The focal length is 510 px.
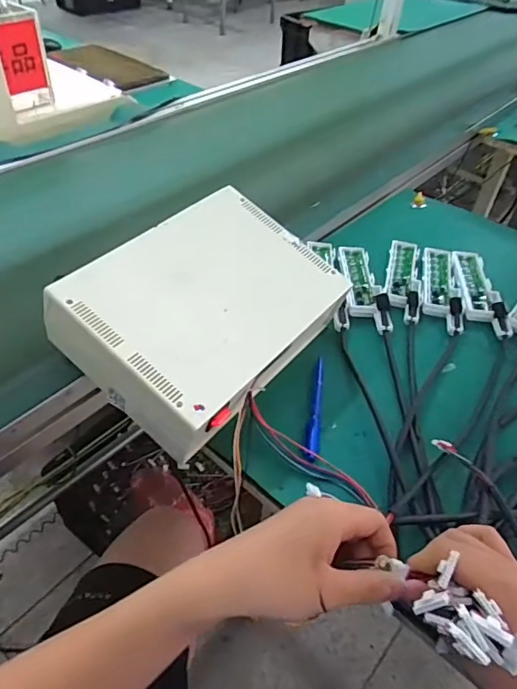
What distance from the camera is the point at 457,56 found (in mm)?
1199

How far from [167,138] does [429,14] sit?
1.040 meters

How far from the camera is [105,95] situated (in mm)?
1001

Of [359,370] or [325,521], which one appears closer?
[325,521]

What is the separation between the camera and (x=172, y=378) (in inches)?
16.86

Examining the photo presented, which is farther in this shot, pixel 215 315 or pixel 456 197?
pixel 456 197

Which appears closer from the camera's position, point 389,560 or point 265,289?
point 389,560

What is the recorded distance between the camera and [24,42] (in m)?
0.856

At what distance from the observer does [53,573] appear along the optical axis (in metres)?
1.061

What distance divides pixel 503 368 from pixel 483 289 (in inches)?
4.63

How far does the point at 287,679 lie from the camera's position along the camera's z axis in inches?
37.27

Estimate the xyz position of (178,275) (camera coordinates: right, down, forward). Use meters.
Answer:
(-0.079, -0.067, 0.497)

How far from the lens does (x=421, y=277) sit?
65.4cm

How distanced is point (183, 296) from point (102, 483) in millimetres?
681

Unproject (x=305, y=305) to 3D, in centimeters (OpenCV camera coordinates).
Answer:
(4.8, -3.9, 51.7)

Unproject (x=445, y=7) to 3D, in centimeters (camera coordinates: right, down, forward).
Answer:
(54.9, -98.9, 149.1)

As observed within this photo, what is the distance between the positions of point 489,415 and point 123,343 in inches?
14.30

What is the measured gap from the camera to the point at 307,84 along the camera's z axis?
108.0 centimetres

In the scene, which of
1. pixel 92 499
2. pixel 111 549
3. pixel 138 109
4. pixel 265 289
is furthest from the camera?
pixel 92 499

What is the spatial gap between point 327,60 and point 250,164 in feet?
1.718

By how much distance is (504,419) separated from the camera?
503 mm

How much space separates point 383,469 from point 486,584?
0.504 feet

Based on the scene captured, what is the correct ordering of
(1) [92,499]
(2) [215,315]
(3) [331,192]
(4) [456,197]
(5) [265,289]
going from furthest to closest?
(4) [456,197] > (1) [92,499] > (3) [331,192] > (5) [265,289] > (2) [215,315]
